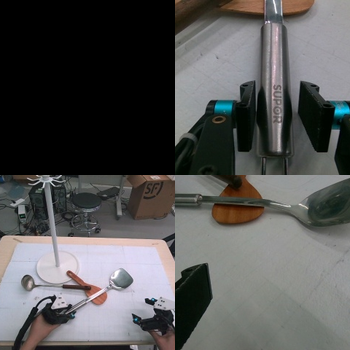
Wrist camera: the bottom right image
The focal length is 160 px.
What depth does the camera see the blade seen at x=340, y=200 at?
About 0.172 m.
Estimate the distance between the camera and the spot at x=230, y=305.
About 0.143 m.
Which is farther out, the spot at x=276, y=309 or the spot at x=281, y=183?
The spot at x=281, y=183.
